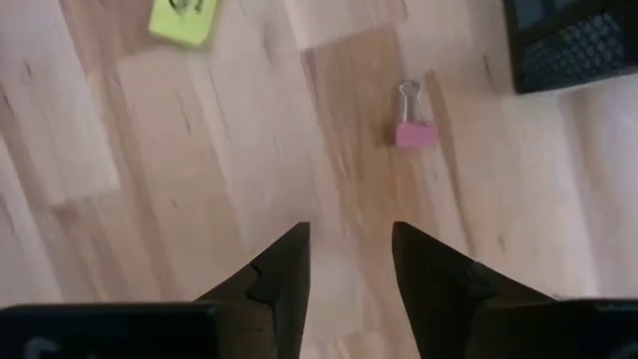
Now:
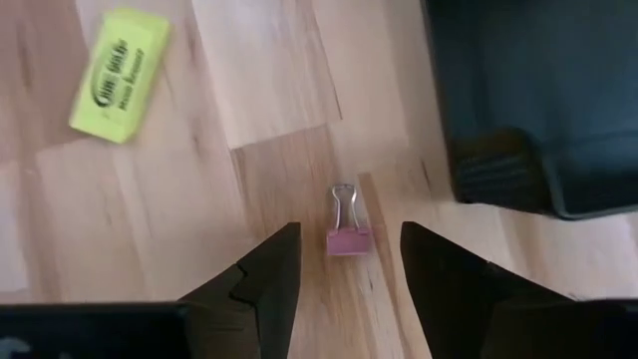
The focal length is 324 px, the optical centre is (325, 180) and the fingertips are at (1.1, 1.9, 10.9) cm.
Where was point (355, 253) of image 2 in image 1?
[419, 143]
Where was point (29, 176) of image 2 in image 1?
[112, 85]
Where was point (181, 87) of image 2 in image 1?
out of view
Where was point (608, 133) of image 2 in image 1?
out of view
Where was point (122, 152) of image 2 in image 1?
[196, 57]
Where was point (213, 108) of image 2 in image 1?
[282, 9]
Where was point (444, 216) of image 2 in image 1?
[504, 109]
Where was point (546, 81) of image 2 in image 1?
out of view
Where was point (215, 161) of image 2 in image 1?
[286, 62]
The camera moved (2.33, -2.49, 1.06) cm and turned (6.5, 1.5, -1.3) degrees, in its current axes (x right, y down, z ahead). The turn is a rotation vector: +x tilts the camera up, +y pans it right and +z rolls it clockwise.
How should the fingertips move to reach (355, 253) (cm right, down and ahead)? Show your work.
Match in image 1: (419, 143)
Lens distortion: small
Without the rotation = (419, 143) rotated by (-6.5, -1.5, 1.3) degrees = (410, 182)
Disparity in y = 182 − 253 = -71 px
Pixels from centre = 182 − 180 = 2 px
Depth = (focal length × move down − pixels from centre × move ahead) ÷ disparity = (324 × (-2.49) − 2 × 1.06) ÷ (-71) = (-806.76 − 2.12) ÷ (-71) = -808.88 ÷ (-71) = 11.4 cm
Right of the camera = (x − centre x) × depth ÷ focal length = (355 − 325) × 11.4 ÷ 324 = 1.1 cm
Down from the camera = (y − centre y) × depth ÷ focal length = (253 − 180) × 11.4 ÷ 324 = 2.6 cm
Offset = (right, down, depth) − fingertips = (1.1, 2.6, 11.4) − (1.1, 1.9, 10.9) = (0.0, 0.7, 0.5) cm
Between the fingers? yes
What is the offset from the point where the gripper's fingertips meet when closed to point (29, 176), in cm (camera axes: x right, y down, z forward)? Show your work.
Match in image 1: (112, 85)
Lens distortion: small
Without the rotation = (112, 85) rotated by (-6.5, -1.5, 1.3) degrees = (107, 118)
Disparity in x = 107 − 29 = 78 px
Pixels from centre = 107 − 325 = -218 px
Depth = (focal length × move right − pixels from centre × move ahead) ÷ disparity = (324 × 2.33 − (-218) × 1.06) ÷ 78 = (754.92 − (-231.08)) ÷ 78 = 986 ÷ 78 = 12.6 cm
Right of the camera ≈ -11.7 cm
Down from the camera ≈ -0.2 cm
Offset = (right, down, depth) − fingertips = (-11.7, -0.2, 12.6) − (1.1, 1.9, 10.9) = (-12.8, -2.1, 1.7) cm
Between the fingers? no
